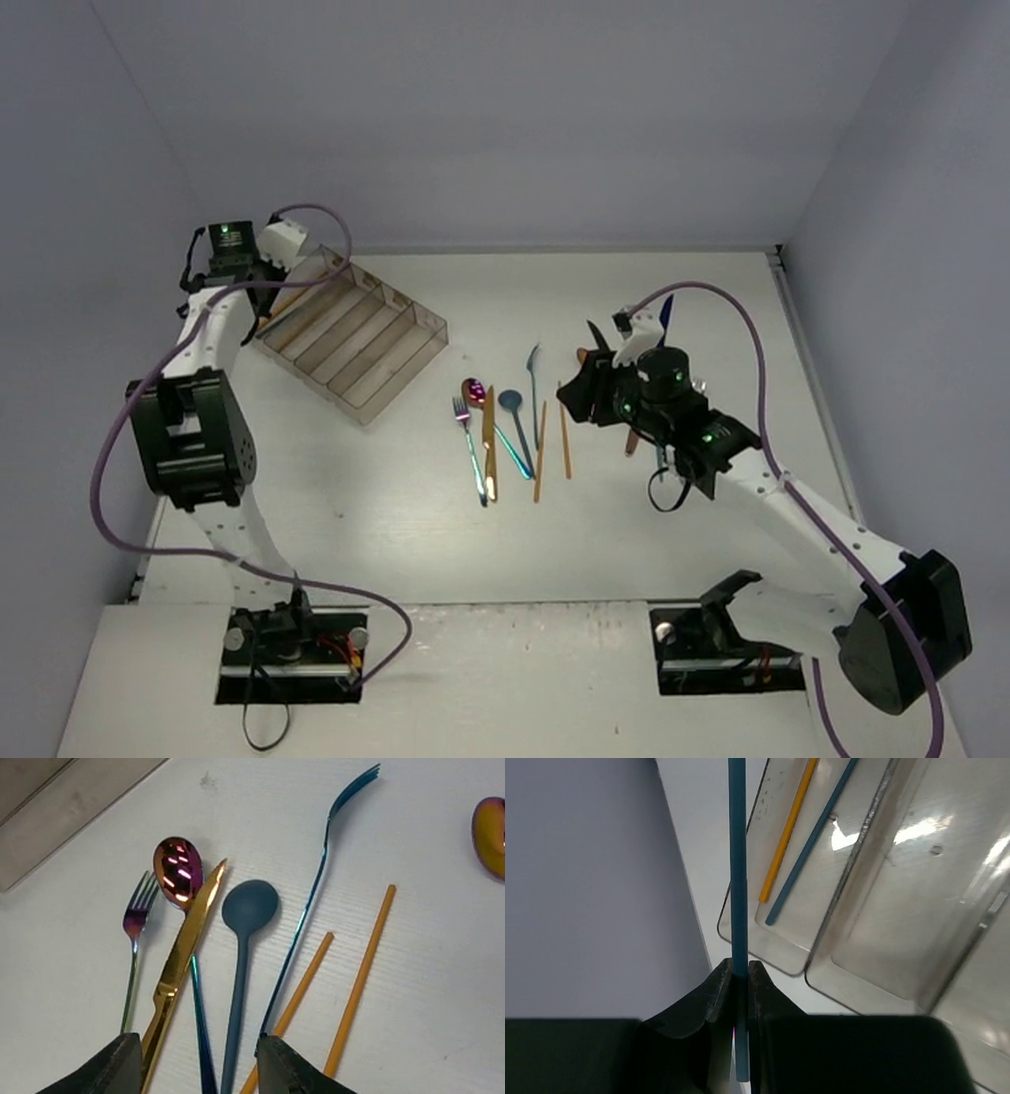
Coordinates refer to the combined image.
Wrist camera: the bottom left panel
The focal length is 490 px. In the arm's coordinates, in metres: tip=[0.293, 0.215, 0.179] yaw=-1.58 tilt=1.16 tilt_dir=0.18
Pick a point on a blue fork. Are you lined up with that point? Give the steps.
Blue fork: at (341, 805)
Where the gripper would land, going straight down: (311, 1077)
Gap right in the picture: about 0.034 m
Gap up in the picture: about 0.184 m
Picture right, in the arm's axes = (cos(yaw), sin(yaw)) = (cos(-1.58), sin(-1.58)) = (-0.009, -1.000)
Picture up, in the arm's axes = (-sin(yaw), cos(yaw)) = (1.000, -0.009)
Move = gap right * picture right + gap up * picture up = 0.034 * (-0.009, -1.000) + 0.184 * (1.000, -0.009) = (0.184, -0.036) m
Target = tip + move = (0.293, 0.215) + (0.184, -0.036) = (0.477, 0.179) m
Distance to move = sqrt(0.184^2 + (-0.036)^2) = 0.187 m
Lined up (within 0.02 m)? 0.187 >= 0.02, so no
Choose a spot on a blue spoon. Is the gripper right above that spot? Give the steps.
Blue spoon: at (248, 908)
Where the gripper would land, going straight down: (311, 1077)
Gap right in the picture: about -0.034 m
Gap up in the picture: about 0.117 m
Picture right, in the arm's axes = (cos(yaw), sin(yaw)) = (cos(-1.58), sin(-1.58)) = (-0.009, -1.000)
Picture up, in the arm's axes = (-sin(yaw), cos(yaw)) = (1.000, -0.009)
Move = gap right * picture right + gap up * picture up = -0.034 * (-0.009, -1.000) + 0.117 * (1.000, -0.009) = (0.117, 0.033) m
Target = tip + move = (0.293, 0.215) + (0.117, 0.033) = (0.410, 0.248) m
Distance to move = sqrt(0.117^2 + 0.033^2) = 0.122 m
Lined up (within 0.02 m)? 0.122 >= 0.02, so no
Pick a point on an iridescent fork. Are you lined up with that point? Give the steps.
Iridescent fork: at (137, 899)
Where the gripper would land, going straight down: (311, 1077)
Gap right in the picture: about -0.123 m
Gap up in the picture: about 0.139 m
Picture right, in the arm's axes = (cos(yaw), sin(yaw)) = (cos(-1.58), sin(-1.58)) = (-0.009, -1.000)
Picture up, in the arm's axes = (-sin(yaw), cos(yaw)) = (1.000, -0.009)
Move = gap right * picture right + gap up * picture up = -0.123 * (-0.009, -1.000) + 0.139 * (1.000, -0.009) = (0.140, 0.122) m
Target = tip + move = (0.293, 0.215) + (0.140, 0.122) = (0.433, 0.337) m
Distance to move = sqrt(0.140^2 + 0.122^2) = 0.186 m
Lined up (within 0.02 m)? 0.186 >= 0.02, so no
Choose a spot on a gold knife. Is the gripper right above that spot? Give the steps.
Gold knife: at (183, 960)
Where the gripper would land, going straight down: (311, 1077)
Gap right in the picture: about -0.088 m
Gap up in the picture: about 0.086 m
Picture right, in the arm's axes = (cos(yaw), sin(yaw)) = (cos(-1.58), sin(-1.58)) = (-0.009, -1.000)
Picture up, in the arm's axes = (-sin(yaw), cos(yaw)) = (1.000, -0.009)
Move = gap right * picture right + gap up * picture up = -0.088 * (-0.009, -1.000) + 0.086 * (1.000, -0.009) = (0.087, 0.087) m
Target = tip + move = (0.293, 0.215) + (0.087, 0.087) = (0.380, 0.302) m
Distance to move = sqrt(0.087^2 + 0.087^2) = 0.123 m
Lined up (within 0.02 m)? 0.123 >= 0.02, so no
